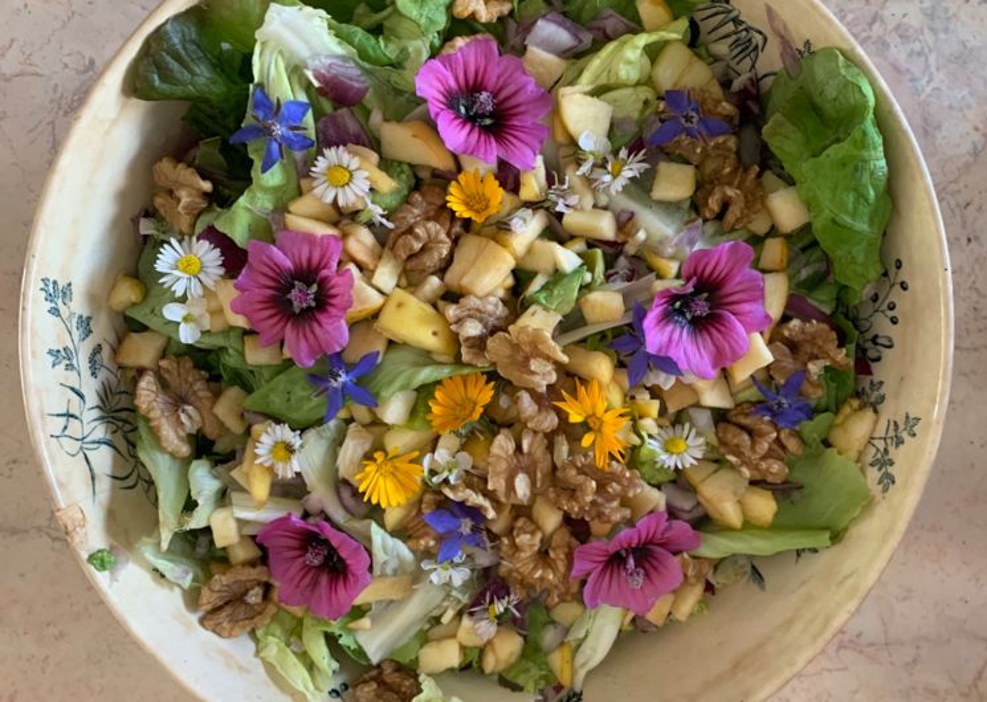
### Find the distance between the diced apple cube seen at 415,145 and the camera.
45.1 cm

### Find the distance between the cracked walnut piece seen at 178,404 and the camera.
47.0 cm

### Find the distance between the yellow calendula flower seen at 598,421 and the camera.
44.5 cm

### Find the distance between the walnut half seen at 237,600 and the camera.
47.6 cm

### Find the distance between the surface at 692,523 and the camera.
47.7 cm

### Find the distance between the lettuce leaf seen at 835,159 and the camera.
43.5 cm

